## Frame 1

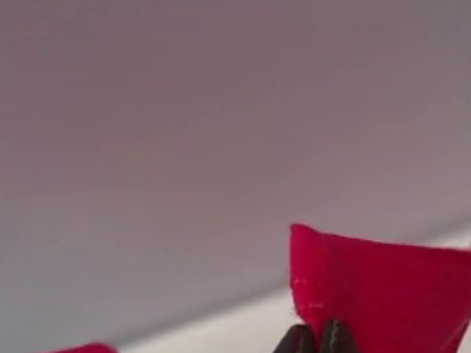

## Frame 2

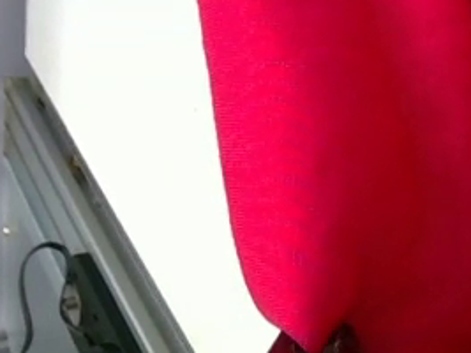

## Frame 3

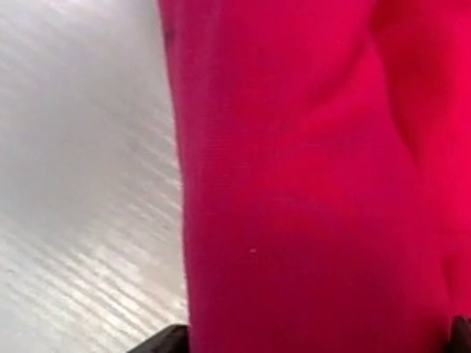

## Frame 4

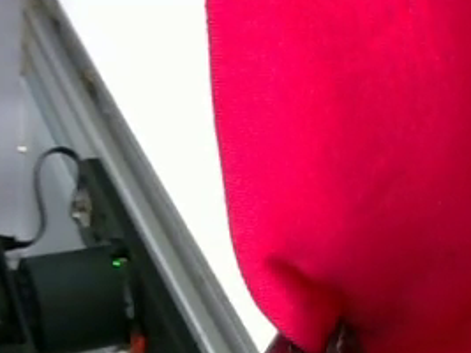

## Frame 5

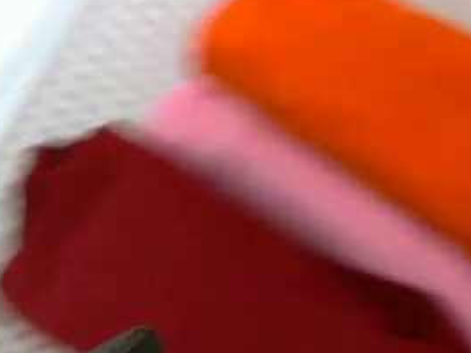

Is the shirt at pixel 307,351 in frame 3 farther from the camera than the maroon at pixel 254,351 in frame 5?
Nope.

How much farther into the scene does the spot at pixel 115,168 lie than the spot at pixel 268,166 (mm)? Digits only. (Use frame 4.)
329

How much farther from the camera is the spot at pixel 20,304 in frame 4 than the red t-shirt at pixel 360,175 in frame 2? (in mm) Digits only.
257

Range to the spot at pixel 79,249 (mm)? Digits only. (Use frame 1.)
588

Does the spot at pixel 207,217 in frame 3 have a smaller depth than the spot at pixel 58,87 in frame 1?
Yep.

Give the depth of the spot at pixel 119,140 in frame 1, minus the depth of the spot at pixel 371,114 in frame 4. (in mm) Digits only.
353

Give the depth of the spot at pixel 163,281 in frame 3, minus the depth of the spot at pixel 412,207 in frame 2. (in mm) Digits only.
47

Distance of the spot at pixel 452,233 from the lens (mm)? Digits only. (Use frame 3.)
170

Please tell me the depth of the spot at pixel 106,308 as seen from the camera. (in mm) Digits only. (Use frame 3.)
191

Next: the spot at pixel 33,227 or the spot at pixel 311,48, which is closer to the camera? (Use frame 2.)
spot at pixel 311,48

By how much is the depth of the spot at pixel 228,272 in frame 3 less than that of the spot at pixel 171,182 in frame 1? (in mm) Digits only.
392

